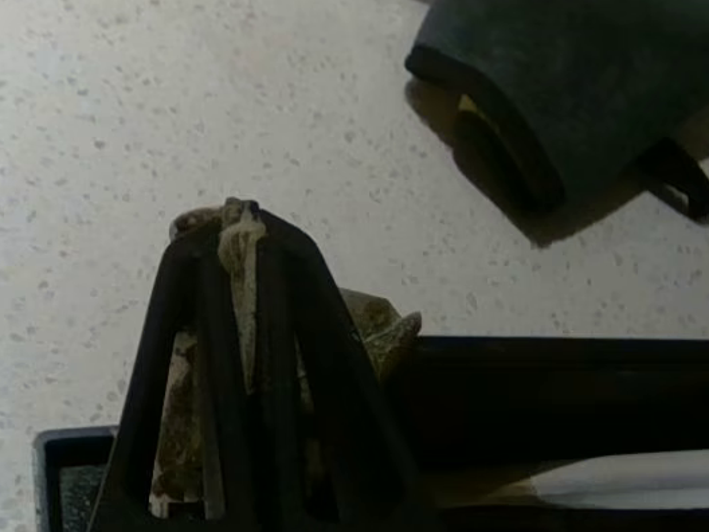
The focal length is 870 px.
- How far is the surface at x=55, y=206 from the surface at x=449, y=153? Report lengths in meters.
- 0.150 meters or so.
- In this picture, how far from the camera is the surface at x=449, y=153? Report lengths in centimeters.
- Maybe 34.5 centimeters.
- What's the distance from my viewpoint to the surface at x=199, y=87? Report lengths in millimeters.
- The camera is 328 millimeters from the surface at x=199, y=87.
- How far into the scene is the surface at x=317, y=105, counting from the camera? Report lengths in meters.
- It's roughly 0.339 meters from the lens.
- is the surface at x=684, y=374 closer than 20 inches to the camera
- yes
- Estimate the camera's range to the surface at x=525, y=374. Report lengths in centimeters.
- It's about 19.5 centimeters away.
